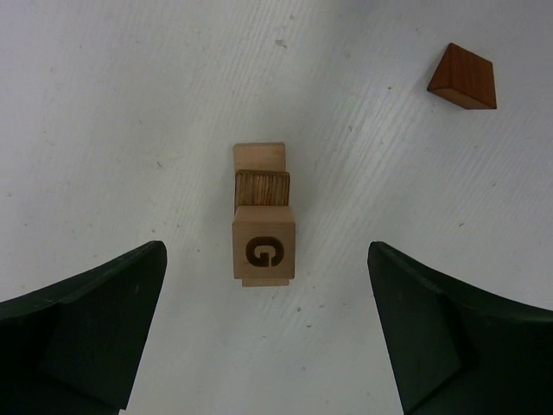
For 'the gripper does not have the reddish-brown wedge on its ___ side' to be inaccurate in the camera view, which word goes in the blank, right or left?
right
Viewing this image upside down (turned, not mirrored), which side of the reddish-brown wedge is the wood block tower on, left or right?
right
